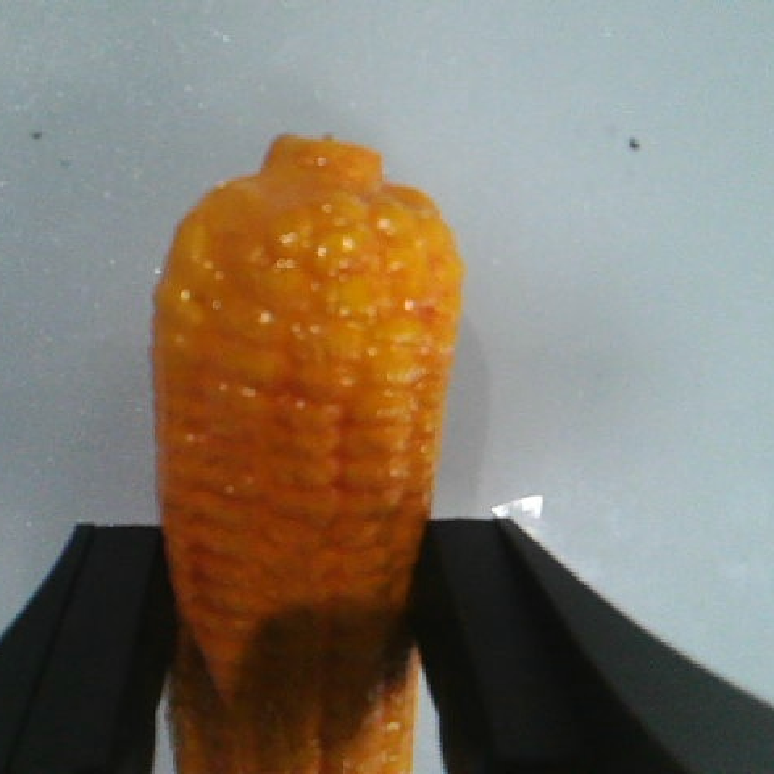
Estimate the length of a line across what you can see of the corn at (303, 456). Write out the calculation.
Actual size ≈ 3.8 cm
Endpoints: (158, 451), (436, 462)
Apparent size = sqrt((436 - 158)^2 + (462 - 451)^2) = 278 px
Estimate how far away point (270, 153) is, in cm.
10.8
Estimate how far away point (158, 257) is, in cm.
14.1
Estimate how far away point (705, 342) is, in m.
0.142
